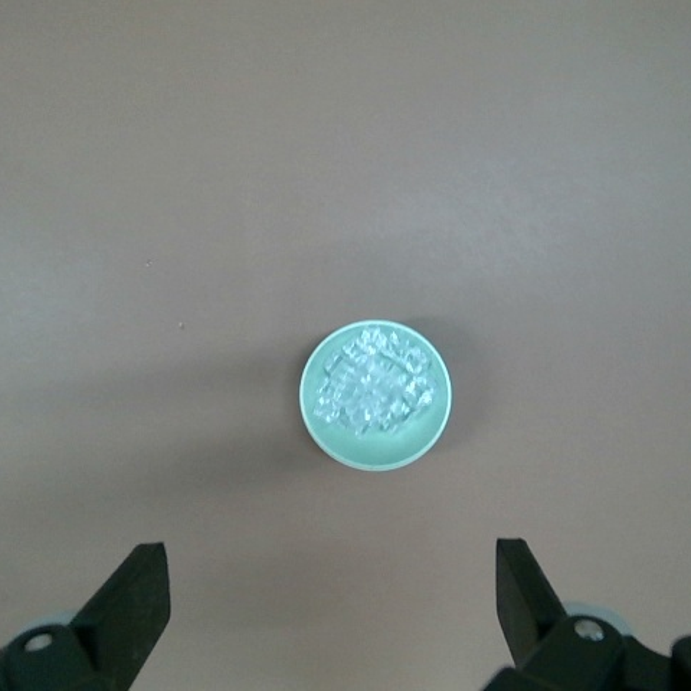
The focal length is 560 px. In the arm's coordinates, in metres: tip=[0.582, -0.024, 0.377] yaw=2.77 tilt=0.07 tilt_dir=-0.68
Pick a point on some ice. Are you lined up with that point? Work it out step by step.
Ice: at (375, 387)
Spot straight below the gripper: (378, 375)
Gap right in the image ≈ -0.004 m
Gap up in the image ≈ -0.011 m
Image right, in the arm's axes = (cos(yaw), sin(yaw)) = (cos(2.77), sin(2.77)) = (-0.932, 0.363)
Image up, in the arm's axes = (-sin(yaw), cos(yaw)) = (-0.363, -0.932)
Move = gap right × image right + gap up × image up = -0.004 × (-0.932, 0.363) + (-0.011) × (-0.363, -0.932) = (0.008, 0.009) m
Goal = tip + move = (0.582, -0.024) + (0.008, 0.009) = (0.590, -0.015) m
Distance to move = √(0.008² + 0.009²) = 0.012 m
Lined up (within 0.02 m)? 0.012 < 0.02, so yes
